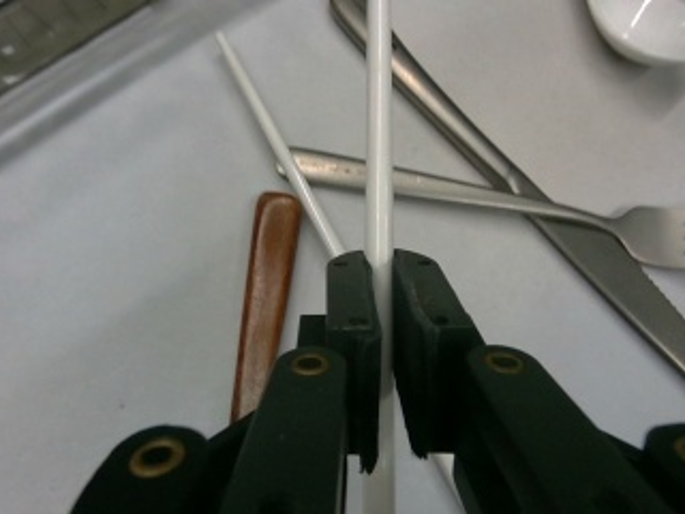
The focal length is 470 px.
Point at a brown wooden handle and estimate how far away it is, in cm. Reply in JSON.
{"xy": [279, 208], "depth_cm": 16.2}
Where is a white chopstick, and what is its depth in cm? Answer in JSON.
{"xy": [279, 146], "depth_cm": 17.4}
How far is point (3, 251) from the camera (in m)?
0.153
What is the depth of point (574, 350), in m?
0.168
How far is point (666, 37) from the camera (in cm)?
19.4
